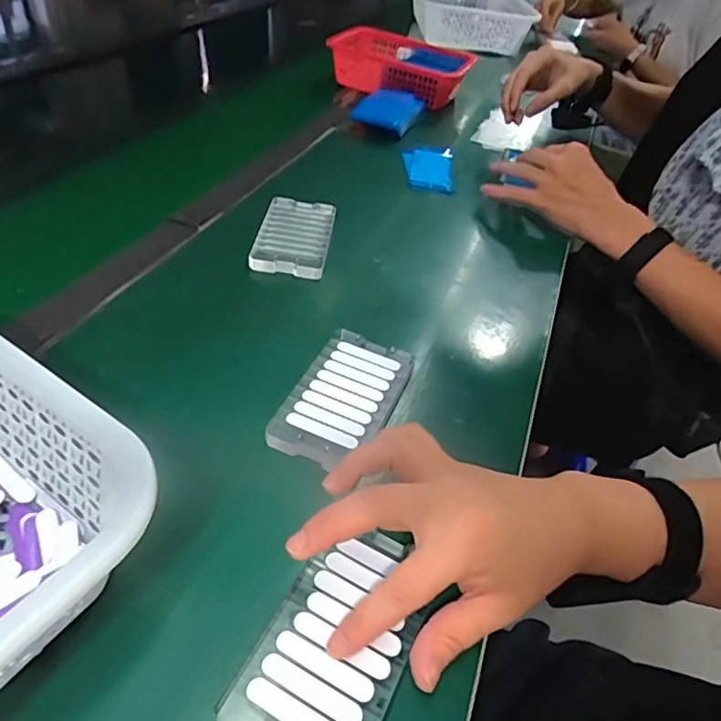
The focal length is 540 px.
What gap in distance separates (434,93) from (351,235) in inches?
16.55

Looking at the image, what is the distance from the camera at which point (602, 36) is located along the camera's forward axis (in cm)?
126.2

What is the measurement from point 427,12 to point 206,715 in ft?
4.258

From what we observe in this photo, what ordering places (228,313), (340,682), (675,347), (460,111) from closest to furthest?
(340,682)
(228,313)
(675,347)
(460,111)

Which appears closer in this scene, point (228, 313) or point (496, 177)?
point (228, 313)

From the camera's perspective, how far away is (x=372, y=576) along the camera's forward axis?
11.40 inches

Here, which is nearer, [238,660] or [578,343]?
[238,660]

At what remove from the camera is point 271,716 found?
0.239 m

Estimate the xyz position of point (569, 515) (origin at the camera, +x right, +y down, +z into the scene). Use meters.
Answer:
(0.110, 0.081, 0.287)

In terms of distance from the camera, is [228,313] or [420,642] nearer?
[420,642]

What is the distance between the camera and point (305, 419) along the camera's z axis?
361 millimetres

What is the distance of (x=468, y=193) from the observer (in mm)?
657

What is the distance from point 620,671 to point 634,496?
222 millimetres

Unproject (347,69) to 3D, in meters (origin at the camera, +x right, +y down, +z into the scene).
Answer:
(-0.021, -0.462, 0.865)

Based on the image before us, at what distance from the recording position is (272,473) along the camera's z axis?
0.340 meters

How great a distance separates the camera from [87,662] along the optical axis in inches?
10.05

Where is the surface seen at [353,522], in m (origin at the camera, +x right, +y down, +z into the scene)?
(-0.003, 0.078, 0.264)

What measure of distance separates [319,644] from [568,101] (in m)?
0.793

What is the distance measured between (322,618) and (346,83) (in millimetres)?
833

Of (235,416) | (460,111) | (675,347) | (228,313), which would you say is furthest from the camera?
(460,111)

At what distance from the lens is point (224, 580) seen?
28.8cm

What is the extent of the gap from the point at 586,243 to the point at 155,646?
0.519 m

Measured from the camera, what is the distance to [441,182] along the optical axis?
675 millimetres
